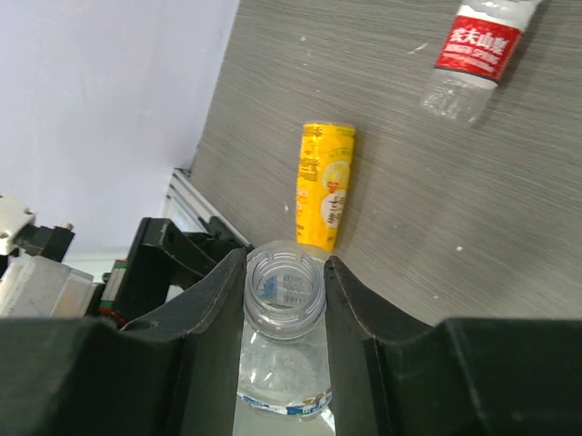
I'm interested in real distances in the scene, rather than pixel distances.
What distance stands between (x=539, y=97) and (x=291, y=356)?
0.34 m

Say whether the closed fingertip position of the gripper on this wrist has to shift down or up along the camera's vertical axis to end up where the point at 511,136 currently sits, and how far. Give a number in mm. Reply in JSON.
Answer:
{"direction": "up", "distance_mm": 98}

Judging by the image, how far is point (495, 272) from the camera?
0.36 meters

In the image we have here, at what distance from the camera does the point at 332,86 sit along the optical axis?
0.52 meters

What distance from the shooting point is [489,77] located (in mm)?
326

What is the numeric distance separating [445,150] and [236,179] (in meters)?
0.40

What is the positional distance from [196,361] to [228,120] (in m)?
0.68

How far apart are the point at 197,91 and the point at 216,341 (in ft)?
2.64

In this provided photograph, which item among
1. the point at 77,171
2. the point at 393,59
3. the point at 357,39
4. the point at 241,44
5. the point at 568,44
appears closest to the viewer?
the point at 568,44

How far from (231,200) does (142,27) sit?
14.55 inches

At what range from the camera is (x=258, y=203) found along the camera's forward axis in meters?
0.63

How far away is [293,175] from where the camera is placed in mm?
571

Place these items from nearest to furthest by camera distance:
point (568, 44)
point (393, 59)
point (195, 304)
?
point (195, 304)
point (568, 44)
point (393, 59)

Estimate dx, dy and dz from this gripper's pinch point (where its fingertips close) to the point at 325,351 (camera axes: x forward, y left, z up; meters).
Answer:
(0.005, -0.017, -0.040)

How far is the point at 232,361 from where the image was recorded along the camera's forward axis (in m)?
0.11

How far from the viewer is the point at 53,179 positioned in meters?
0.71

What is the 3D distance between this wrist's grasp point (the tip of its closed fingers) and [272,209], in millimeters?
457

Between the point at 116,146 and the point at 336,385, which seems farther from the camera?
the point at 116,146

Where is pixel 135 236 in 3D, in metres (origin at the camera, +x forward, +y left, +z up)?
(0.214, 0.094, -0.011)

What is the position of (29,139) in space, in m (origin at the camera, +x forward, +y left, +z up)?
(0.654, 0.488, 0.145)

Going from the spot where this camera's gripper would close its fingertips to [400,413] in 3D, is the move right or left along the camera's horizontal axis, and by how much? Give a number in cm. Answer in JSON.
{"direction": "right", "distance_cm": 2.0}

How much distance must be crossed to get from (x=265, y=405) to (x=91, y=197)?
76.6cm

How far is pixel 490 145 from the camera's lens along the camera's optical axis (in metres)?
0.36

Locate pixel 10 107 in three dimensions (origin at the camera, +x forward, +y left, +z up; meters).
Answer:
(0.614, 0.491, 0.192)

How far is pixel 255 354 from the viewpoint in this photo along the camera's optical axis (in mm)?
150

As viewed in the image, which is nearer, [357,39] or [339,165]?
[339,165]

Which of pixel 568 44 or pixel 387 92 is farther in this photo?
pixel 387 92
